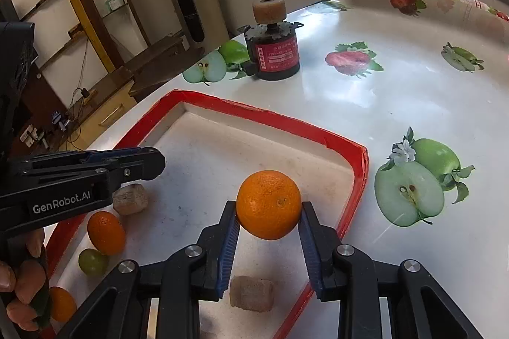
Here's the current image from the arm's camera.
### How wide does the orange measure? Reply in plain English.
It's about 1.3 inches across.

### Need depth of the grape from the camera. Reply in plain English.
Somewhere near 5.0 inches.

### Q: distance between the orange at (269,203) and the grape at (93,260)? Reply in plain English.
About 6.1 inches, straight-line.

